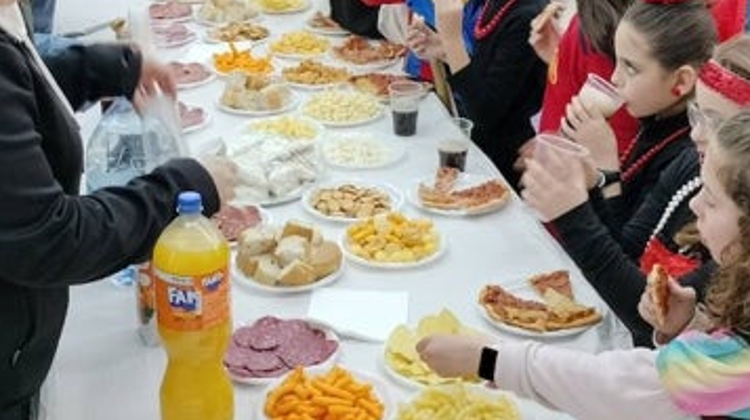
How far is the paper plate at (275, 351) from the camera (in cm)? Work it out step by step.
Opposite edges: (226, 369), (333, 332)
Actual span ≈ 19.4 cm
Apparent span = √((333 - 226)² + (369 - 332)²) = 113 px
Focal length ≈ 1160 px
Depth = focal length × actual span / apparent span = 1160 × 19.4 / 113 = 199.2 cm
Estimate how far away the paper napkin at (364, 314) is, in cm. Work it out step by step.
Opposite edges: (307, 310), (408, 318)
Actual span ≈ 19.4 cm
Apparent span = √((408 - 307)² + (318 - 310)²) = 101 px
Depth = focal length × actual span / apparent span = 1160 × 19.4 / 101 = 222.8 cm
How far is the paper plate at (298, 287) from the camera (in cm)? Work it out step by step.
Opposite edges: (243, 286), (345, 267)
Actual span ≈ 20.5 cm
Apparent span = √((345 - 243)² + (286 - 267)²) = 104 px
Depth = focal length × actual span / apparent span = 1160 × 20.5 / 104 = 228.7 cm
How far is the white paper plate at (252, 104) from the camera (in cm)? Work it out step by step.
Opposite edges: (218, 109), (296, 99)
Actual span ≈ 21.4 cm
Apparent span = √((296 - 218)² + (109 - 99)²) = 79 px
Depth = focal length × actual span / apparent span = 1160 × 21.4 / 79 = 314.2 cm
